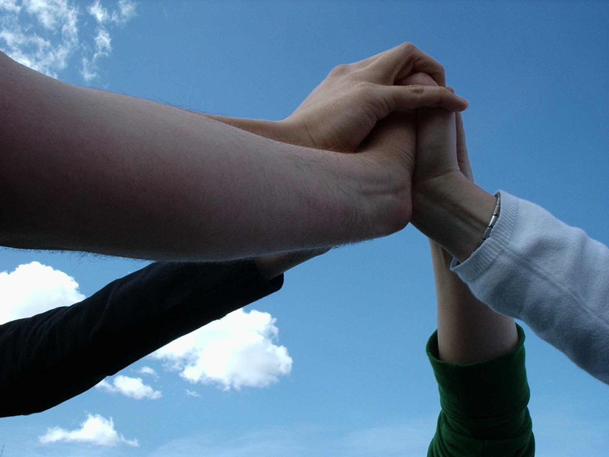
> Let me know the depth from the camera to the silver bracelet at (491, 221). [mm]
613mm or so.
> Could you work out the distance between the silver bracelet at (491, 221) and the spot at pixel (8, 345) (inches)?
Best guess: 20.7in.
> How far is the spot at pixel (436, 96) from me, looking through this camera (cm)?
I'd estimate 67.4cm.
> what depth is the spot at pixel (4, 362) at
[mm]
Around 737mm.
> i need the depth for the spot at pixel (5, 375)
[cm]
72.9cm from the camera.
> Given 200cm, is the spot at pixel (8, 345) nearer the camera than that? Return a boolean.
True
